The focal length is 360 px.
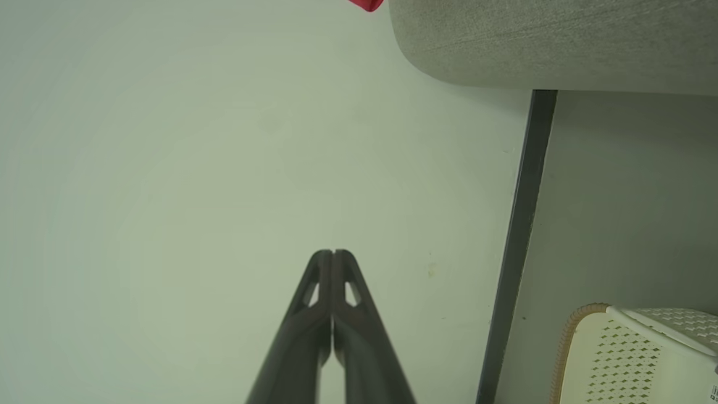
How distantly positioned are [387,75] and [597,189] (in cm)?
38.6

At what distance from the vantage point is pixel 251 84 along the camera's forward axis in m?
0.57

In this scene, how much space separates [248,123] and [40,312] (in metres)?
0.51

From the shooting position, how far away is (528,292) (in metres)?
0.75

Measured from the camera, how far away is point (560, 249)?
2.188ft

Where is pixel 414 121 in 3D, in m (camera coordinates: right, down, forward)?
(0.096, -0.136, 0.640)

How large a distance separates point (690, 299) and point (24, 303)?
1.03 meters

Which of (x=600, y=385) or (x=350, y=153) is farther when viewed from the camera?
(x=350, y=153)

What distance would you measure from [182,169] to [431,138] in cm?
42.8

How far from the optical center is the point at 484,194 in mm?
705

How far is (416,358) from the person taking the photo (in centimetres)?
80.5

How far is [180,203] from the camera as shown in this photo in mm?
607

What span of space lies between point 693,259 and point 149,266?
0.82m

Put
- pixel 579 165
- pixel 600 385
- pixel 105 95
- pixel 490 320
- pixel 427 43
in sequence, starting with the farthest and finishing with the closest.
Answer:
pixel 490 320
pixel 579 165
pixel 105 95
pixel 600 385
pixel 427 43

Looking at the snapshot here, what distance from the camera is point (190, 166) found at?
594mm

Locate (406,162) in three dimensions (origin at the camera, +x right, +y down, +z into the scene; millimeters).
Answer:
(86, -69, 661)

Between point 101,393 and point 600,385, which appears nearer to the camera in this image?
point 600,385

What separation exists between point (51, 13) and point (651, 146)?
2.742 feet

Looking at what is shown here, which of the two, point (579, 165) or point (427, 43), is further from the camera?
point (579, 165)

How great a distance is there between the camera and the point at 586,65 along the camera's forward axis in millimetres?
234

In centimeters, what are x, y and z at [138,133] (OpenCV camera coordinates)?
(-34.5, -10.7, 56.1)

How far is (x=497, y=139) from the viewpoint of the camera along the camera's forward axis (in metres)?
0.68

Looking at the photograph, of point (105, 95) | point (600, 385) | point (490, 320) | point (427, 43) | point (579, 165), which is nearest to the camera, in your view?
point (427, 43)
